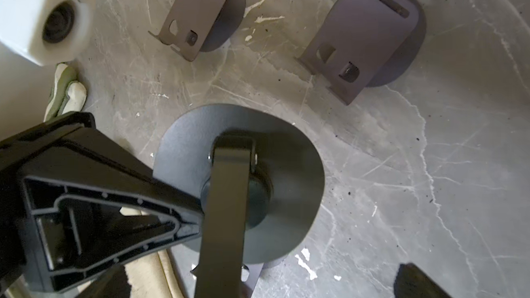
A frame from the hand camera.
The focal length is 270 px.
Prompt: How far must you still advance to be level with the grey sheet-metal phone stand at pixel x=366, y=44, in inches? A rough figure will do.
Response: 6 inches.

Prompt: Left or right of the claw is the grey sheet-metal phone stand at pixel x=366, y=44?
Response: Right.

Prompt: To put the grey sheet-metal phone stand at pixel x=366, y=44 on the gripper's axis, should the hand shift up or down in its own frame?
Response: Up.

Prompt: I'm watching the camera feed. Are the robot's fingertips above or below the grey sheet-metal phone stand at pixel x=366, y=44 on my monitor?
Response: Below.

